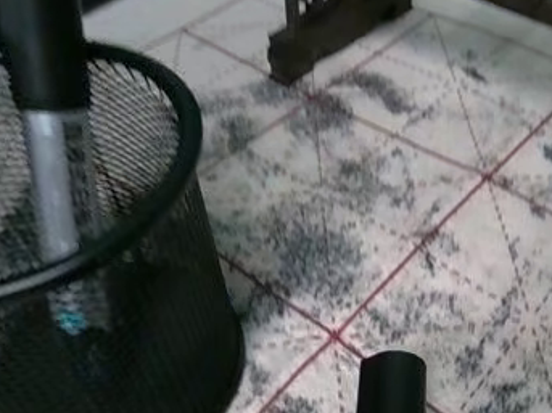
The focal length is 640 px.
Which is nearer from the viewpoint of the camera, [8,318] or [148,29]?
[8,318]

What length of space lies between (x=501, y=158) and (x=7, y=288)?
0.690 ft

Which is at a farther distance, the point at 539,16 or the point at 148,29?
the point at 148,29

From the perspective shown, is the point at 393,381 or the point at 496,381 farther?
the point at 496,381

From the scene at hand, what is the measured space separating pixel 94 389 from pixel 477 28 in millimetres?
278

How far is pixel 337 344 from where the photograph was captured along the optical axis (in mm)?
213

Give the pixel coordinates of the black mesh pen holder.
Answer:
[29, 307]

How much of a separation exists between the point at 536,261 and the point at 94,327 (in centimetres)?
16.1

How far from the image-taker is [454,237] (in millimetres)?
240

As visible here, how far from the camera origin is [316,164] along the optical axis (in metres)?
0.277

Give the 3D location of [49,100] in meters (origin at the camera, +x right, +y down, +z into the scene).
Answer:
(-0.054, -0.025, 0.165)

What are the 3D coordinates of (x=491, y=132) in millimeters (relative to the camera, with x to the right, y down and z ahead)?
(98, -34, 281)

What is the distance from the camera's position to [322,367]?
0.208 metres

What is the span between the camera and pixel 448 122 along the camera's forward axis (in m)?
0.288

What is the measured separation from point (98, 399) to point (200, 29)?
0.814ft

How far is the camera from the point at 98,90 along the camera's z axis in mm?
186

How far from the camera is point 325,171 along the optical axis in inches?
10.78

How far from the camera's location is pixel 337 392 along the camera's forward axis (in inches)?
7.89
